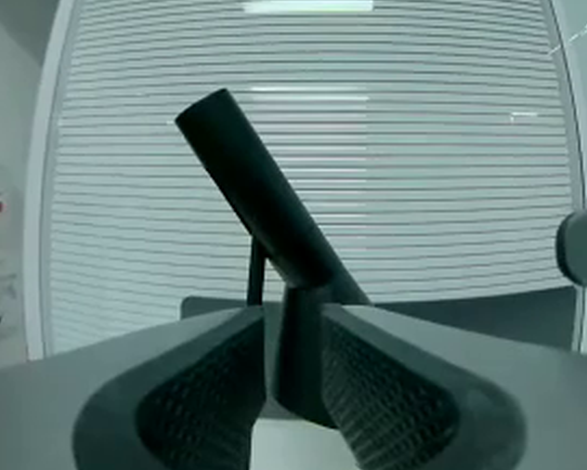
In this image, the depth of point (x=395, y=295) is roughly 0.62 metres.
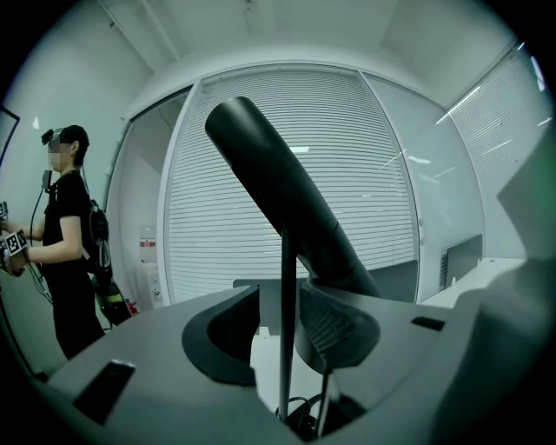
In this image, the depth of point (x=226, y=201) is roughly 0.51 metres.
